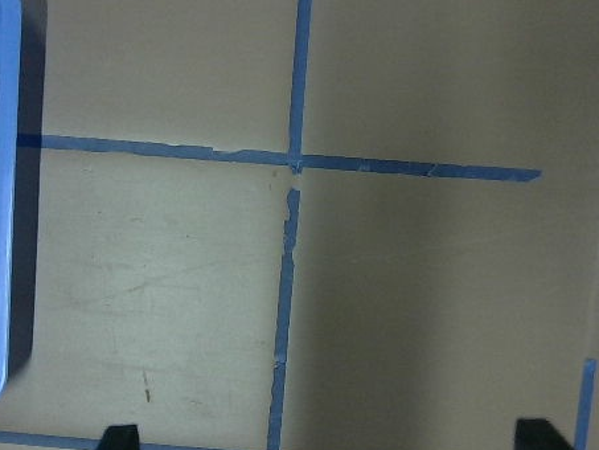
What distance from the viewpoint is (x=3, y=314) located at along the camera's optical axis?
443mm

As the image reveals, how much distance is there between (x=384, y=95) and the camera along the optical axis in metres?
0.458

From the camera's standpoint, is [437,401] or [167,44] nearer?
[167,44]

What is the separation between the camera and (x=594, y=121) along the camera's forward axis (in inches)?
18.23

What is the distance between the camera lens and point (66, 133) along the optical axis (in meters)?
0.458

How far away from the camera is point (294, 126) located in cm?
46.0

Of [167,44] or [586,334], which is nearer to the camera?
[167,44]

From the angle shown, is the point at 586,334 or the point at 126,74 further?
the point at 586,334

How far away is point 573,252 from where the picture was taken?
0.475 metres

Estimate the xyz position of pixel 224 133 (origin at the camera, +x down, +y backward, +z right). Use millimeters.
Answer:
(-69, -459, -57)

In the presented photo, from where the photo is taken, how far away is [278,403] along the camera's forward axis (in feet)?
1.594

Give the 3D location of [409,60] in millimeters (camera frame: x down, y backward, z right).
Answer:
(-122, -455, 81)

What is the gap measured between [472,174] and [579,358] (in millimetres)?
167

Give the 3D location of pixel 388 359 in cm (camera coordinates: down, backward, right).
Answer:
(10.5, -48.3, 6.9)

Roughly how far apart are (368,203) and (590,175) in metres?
0.167

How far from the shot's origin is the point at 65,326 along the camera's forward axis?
0.476 m

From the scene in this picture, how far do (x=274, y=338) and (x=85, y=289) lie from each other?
15.2cm

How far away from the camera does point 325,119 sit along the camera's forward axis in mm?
459

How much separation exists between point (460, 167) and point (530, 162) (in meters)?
0.052

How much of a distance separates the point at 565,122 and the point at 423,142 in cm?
10.5

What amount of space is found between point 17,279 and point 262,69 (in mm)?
249
